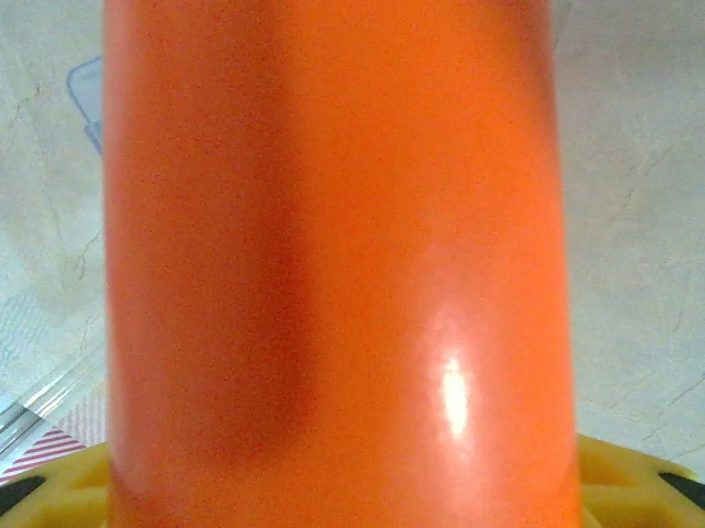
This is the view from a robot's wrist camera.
Q: How far from the camera would you say the orange bottle located at (331, 220) is in centimeters?
A: 4.8 centimeters
Q: Which is the more distant of the spot at (152, 326) and the spot at (35, 113)?
A: The spot at (35, 113)
Q: From where this photo was taken, how far away is the spot at (681, 235) in centimeters?
A: 8.9 centimeters
